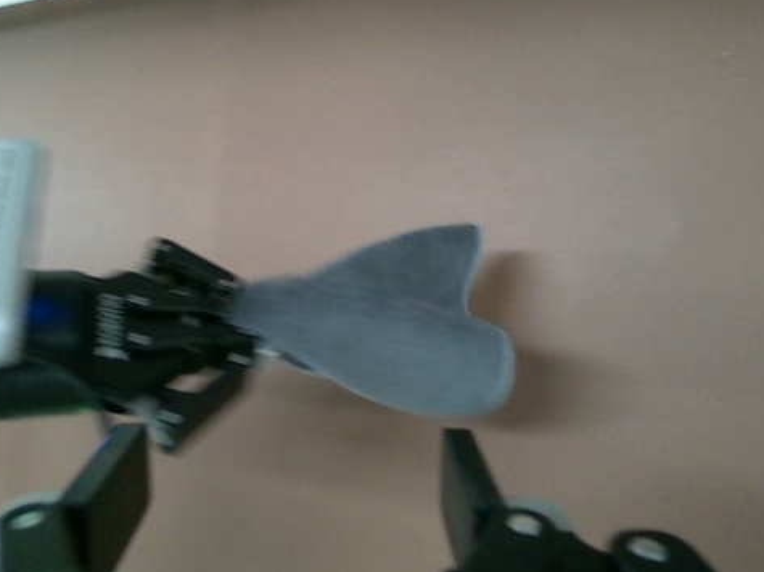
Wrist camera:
How far does the hand have to reach forward to get level with the towel located at (401, 326) (mm)? Number only.

223

Which way is the towel located at (401, 326) from the fingertips, left or right, and how far (mm)? Number only. Positive means right.

51

